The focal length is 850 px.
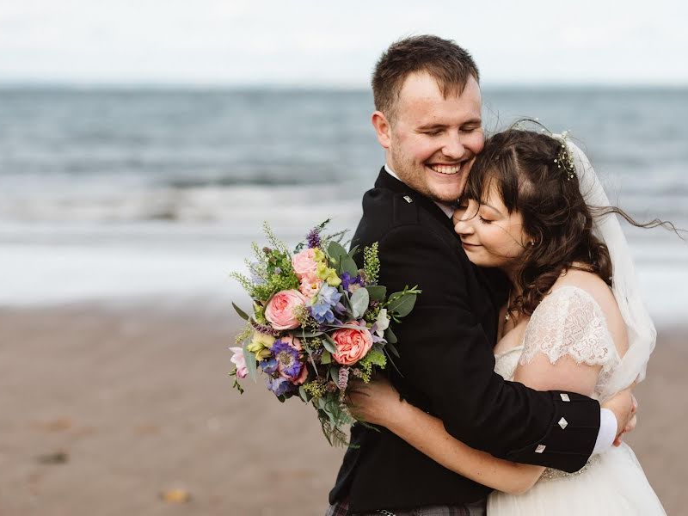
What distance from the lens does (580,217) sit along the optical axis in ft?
10.1

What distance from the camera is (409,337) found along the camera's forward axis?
2.63 meters

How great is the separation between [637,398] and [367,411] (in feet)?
16.0

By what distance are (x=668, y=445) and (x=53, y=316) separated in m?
6.16

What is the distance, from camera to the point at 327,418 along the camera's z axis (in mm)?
2627

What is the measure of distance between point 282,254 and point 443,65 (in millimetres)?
907

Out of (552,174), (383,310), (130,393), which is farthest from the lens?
(130,393)

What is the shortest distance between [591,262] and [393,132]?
2.86 feet

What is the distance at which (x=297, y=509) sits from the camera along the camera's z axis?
5549 mm

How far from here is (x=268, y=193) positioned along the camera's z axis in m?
20.5

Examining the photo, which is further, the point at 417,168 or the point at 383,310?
the point at 417,168

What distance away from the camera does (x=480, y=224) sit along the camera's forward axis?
118 inches

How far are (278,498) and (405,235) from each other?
11.3 feet

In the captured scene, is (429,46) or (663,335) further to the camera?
(663,335)

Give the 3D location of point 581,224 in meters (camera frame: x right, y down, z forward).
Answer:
(0.86, -0.12, 3.08)

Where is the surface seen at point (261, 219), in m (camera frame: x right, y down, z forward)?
(-1.59, -0.74, 16.40)

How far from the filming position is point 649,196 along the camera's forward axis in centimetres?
1876

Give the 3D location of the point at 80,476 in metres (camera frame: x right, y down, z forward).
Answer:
(-1.81, 1.50, 5.83)

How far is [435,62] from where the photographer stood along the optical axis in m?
2.97

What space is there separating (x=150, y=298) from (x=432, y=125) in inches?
280

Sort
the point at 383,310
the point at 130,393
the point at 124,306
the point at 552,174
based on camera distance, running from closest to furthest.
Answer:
the point at 383,310
the point at 552,174
the point at 130,393
the point at 124,306

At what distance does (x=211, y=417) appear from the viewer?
6818 millimetres
